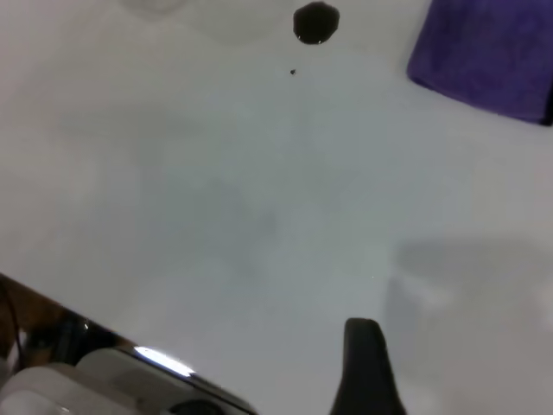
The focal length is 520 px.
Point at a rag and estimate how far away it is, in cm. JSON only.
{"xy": [487, 55], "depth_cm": 37.9}
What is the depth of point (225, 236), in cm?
40.9
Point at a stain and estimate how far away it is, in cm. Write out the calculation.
Location: (315, 22)
Edges: (293, 23), (338, 23)
Size in the image = 338 - 293 = 45 px
Real size ≈ 3.5 cm
Depth = focal length × real size / size in the image = 520 × 3.5 / 45 = 40.4 cm
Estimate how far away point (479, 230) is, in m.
0.372
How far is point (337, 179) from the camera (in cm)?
39.7
